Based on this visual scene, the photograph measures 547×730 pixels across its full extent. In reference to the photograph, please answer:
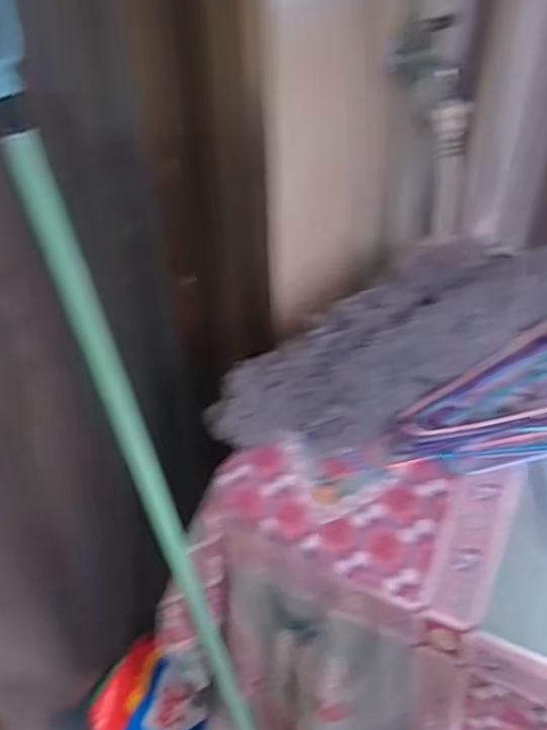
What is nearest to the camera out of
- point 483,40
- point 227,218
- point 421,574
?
point 421,574

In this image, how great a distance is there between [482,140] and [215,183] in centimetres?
43.8

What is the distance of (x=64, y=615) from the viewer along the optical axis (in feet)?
3.69

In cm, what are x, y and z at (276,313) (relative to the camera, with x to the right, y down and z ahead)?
(0.9, -6.2, 109.8)

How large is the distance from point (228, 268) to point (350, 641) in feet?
1.66

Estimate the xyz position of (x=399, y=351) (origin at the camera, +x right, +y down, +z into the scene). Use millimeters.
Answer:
(132, -7, 769)

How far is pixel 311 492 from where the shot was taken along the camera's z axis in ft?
2.46

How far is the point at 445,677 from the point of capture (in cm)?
65.5

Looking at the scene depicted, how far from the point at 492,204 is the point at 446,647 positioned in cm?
74.6

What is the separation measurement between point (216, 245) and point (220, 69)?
0.19 m

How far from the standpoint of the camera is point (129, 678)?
1121mm

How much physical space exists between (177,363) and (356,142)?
0.41 metres

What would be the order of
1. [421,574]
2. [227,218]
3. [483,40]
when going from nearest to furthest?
[421,574] < [227,218] < [483,40]

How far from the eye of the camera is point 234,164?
94.8 centimetres

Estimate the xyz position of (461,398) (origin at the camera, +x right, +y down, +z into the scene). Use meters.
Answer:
(0.206, 0.041, 0.794)

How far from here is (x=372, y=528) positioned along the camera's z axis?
0.70m

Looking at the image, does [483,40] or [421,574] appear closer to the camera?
[421,574]

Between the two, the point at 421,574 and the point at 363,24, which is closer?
the point at 421,574

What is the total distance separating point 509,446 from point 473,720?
0.934 feet

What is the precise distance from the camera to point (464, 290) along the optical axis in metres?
0.85

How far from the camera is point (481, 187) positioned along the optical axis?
1171 mm

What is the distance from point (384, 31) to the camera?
3.513 ft

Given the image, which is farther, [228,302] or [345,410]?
[228,302]
